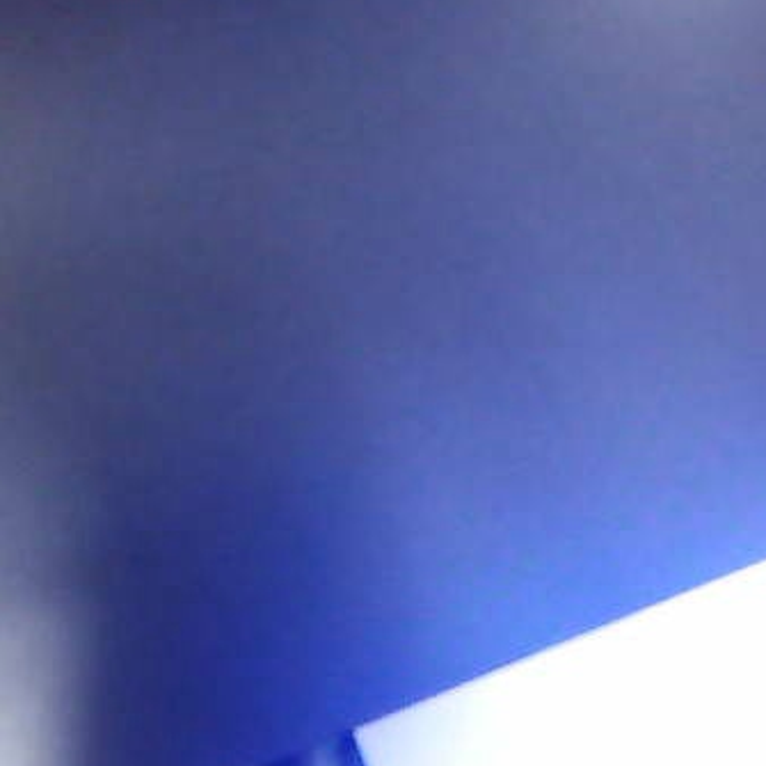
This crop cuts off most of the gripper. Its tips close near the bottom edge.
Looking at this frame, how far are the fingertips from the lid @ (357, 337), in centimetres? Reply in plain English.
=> The lid @ (357, 337) lies roughly 4.1 cm from the fingertips.
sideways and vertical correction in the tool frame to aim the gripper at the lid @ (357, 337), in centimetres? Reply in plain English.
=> The sideways and vertical offset from the gripper's axis to the lid @ (357, 337) is 0.2 cm right and 2.1 cm up.
